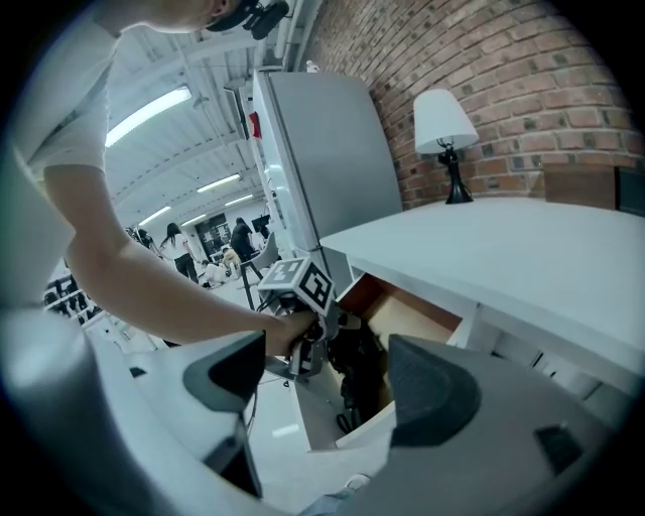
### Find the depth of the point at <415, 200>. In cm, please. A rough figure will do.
The point at <415, 200> sits about 70 cm away.

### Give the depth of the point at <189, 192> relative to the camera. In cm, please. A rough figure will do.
313 cm.

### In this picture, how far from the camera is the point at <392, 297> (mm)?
Roughly 415 mm.

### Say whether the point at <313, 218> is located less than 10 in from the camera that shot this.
Nope

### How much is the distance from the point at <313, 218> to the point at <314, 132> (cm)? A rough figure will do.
It's about 36 cm.

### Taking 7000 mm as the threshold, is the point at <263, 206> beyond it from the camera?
Nope

